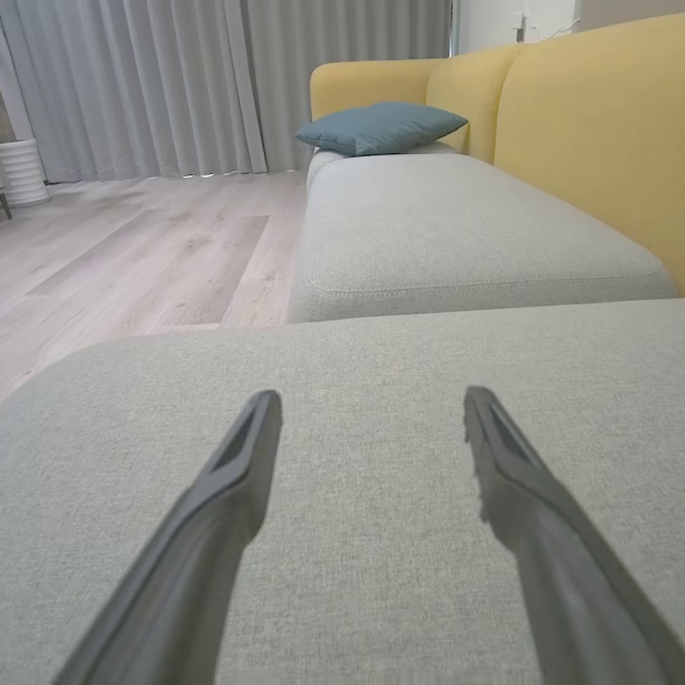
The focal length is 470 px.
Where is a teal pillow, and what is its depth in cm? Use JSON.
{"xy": [389, 127], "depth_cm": 159.4}
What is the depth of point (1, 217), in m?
2.569
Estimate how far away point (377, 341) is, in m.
0.412
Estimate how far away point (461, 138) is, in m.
1.790
